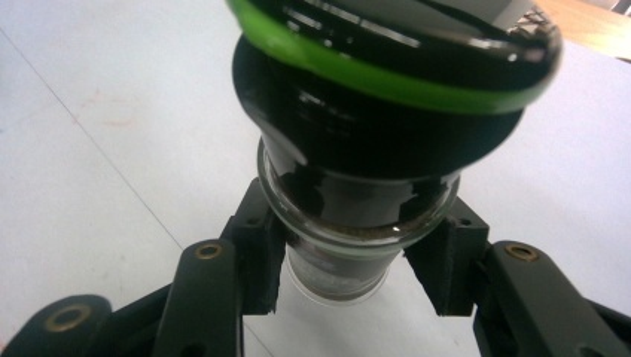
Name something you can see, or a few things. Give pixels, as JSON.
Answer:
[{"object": "green ring", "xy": [387, 73]}, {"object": "small jar", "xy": [357, 185]}]

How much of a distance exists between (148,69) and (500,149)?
259 mm

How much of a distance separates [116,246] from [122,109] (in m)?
0.107

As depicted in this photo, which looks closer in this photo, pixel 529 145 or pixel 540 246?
pixel 540 246

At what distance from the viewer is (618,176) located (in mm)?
179

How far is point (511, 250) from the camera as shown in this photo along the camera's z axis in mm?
66

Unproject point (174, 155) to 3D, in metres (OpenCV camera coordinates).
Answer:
(-0.089, -0.014, 0.206)

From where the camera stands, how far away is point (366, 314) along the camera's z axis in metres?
0.149

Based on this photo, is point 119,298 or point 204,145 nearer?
point 119,298

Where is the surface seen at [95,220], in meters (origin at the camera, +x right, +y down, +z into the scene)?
(-0.125, 0.024, 0.183)

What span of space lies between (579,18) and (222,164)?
33.0 centimetres

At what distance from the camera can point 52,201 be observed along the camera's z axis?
0.192 metres

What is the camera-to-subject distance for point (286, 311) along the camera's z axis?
5.99 inches

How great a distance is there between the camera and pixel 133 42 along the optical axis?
0.272 m

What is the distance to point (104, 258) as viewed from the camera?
0.171m

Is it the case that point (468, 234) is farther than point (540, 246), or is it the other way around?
point (540, 246)

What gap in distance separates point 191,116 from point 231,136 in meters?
0.036

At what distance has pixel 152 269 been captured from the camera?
0.167 m
